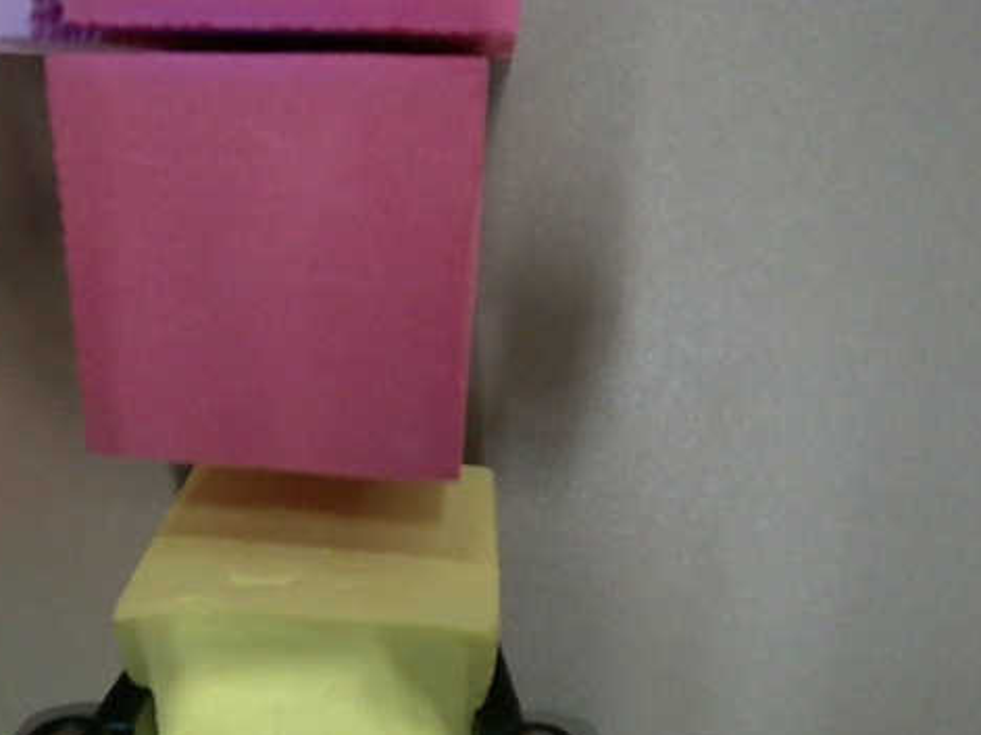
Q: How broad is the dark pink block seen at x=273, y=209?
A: 2.3 inches
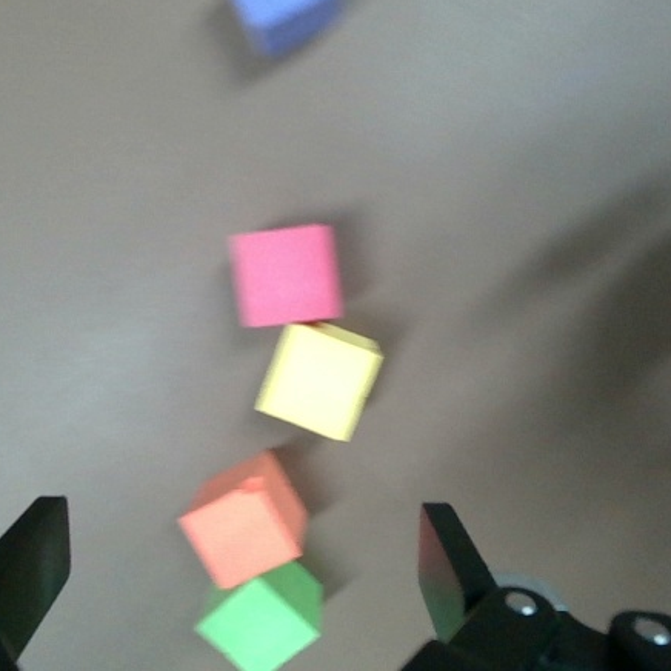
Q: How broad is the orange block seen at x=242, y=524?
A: 3.4 inches
